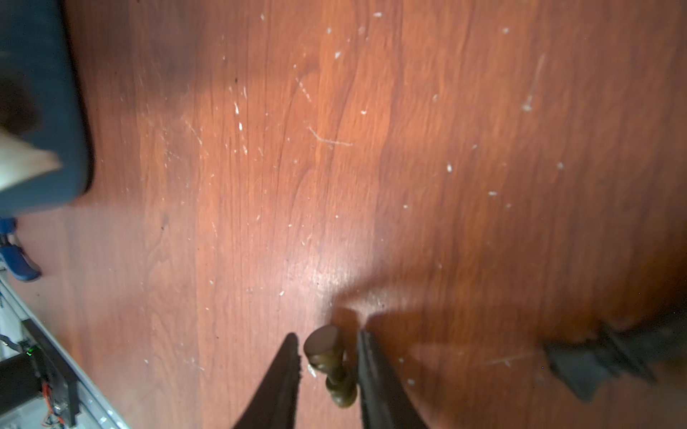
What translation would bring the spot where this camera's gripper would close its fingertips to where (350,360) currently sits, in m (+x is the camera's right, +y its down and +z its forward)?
(0.007, 0.007, 0.004)

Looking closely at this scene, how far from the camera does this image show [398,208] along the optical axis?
0.272 ft

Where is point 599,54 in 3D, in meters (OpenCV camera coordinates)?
(0.063, -0.034, 0.056)

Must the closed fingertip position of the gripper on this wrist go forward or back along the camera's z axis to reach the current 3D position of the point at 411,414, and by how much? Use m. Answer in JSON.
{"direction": "back", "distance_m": 0.037}

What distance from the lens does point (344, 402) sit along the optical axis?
0.095 m

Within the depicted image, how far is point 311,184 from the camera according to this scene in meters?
0.099

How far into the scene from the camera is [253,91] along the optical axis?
108mm

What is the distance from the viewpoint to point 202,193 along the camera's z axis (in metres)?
0.134

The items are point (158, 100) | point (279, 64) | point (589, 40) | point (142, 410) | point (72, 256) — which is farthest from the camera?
point (72, 256)

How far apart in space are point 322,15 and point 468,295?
10.3cm

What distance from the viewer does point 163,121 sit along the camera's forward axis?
5.62 inches

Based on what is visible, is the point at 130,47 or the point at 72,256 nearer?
the point at 130,47

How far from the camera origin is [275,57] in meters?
0.100

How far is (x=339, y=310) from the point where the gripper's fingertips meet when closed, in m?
0.013

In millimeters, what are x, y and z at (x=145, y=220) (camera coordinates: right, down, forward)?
(-130, 6, 168)

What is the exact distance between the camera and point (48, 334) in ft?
1.089

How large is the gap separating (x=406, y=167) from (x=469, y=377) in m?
0.067

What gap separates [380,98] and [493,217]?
0.050 meters

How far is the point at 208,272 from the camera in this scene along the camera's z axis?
0.463ft

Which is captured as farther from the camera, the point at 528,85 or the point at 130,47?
the point at 130,47

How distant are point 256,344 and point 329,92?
121mm

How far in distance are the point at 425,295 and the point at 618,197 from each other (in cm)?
5.3

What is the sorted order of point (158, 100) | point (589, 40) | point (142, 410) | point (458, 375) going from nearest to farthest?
point (589, 40) → point (458, 375) → point (158, 100) → point (142, 410)

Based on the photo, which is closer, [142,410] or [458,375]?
[458,375]

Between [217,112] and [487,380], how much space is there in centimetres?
14.9

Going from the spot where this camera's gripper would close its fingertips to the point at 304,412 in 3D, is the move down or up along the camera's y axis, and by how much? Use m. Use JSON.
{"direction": "down", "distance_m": 0.040}

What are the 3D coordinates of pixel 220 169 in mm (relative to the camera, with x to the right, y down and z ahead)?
(-57, -20, 124)
